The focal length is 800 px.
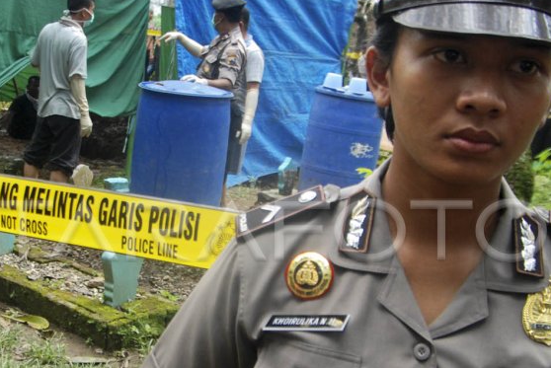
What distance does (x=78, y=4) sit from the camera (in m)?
6.30

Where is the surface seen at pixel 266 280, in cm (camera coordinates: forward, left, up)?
(116, 1, -14)

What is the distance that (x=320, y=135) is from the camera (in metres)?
7.50

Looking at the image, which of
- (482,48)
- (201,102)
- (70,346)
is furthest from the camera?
(201,102)

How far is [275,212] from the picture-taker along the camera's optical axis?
126cm

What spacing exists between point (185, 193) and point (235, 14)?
1.57 metres

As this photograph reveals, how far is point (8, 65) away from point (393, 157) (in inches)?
285

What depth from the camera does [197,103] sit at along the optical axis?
5.88 m

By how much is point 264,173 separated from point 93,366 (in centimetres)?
524

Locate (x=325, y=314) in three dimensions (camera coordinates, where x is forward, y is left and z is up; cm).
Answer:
(114, -7, -18)

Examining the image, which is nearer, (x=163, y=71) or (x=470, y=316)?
(x=470, y=316)

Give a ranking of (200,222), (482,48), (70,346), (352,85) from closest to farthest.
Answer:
(482,48)
(200,222)
(70,346)
(352,85)

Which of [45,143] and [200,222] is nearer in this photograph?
[200,222]

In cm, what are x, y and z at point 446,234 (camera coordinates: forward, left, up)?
(121, -25, -8)

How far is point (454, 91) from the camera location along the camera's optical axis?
1097 mm

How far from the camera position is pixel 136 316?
437 centimetres

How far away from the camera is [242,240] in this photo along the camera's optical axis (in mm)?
1204

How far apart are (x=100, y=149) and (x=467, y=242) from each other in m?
9.23

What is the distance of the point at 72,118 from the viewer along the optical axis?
21.1 feet

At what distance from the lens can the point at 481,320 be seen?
1143 millimetres

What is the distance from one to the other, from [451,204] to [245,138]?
5987 millimetres

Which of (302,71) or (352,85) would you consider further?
(302,71)

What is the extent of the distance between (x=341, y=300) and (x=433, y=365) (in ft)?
0.50
